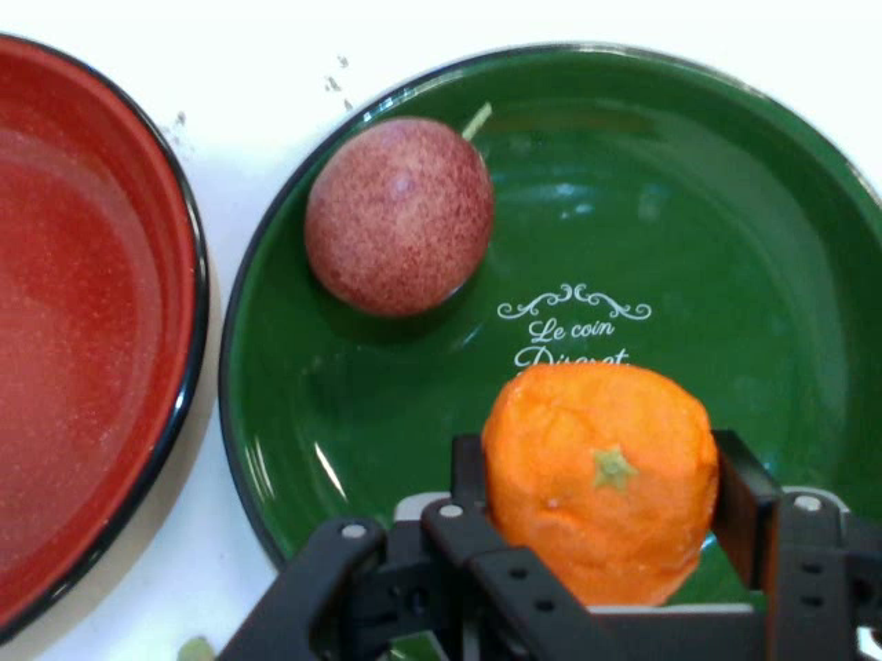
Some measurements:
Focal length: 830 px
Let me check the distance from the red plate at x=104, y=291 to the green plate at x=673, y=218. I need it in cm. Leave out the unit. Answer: 21.1
